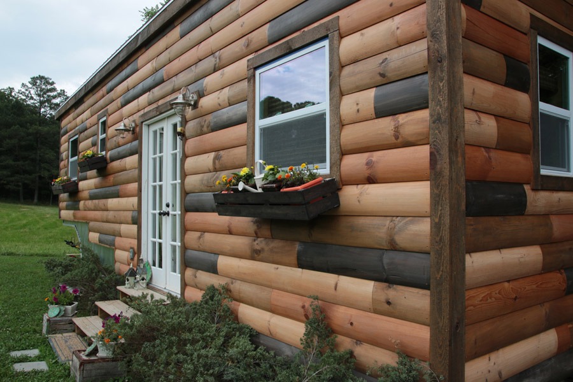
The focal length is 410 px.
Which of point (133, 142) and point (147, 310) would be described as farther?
point (133, 142)

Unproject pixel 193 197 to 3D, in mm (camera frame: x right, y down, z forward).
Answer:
(-1072, 77, 4762)

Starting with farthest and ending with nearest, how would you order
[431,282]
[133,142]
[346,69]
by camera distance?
[133,142], [346,69], [431,282]

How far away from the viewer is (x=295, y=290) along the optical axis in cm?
319

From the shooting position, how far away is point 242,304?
12.4ft

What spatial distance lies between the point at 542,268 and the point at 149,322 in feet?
9.94

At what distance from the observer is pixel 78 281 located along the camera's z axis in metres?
5.99

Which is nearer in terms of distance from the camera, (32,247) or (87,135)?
(87,135)

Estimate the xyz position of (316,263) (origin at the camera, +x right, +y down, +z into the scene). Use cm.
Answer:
(22, 53, 301)

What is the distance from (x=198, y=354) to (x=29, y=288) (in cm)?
595

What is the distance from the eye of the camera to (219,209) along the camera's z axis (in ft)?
11.2

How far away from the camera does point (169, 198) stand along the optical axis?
5594 mm

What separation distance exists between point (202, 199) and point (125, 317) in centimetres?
147

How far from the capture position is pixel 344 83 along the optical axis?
2842 mm

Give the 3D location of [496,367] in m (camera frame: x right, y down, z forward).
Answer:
(1.25, 1.05, 2.45)

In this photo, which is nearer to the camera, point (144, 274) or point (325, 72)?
point (325, 72)

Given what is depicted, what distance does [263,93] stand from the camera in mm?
3727

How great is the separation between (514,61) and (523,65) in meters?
0.11

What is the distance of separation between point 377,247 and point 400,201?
0.35 m

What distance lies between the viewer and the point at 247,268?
12.3ft

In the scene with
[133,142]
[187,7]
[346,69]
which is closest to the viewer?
[346,69]

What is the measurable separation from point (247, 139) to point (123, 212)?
391 centimetres

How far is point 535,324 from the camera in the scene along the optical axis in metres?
2.77
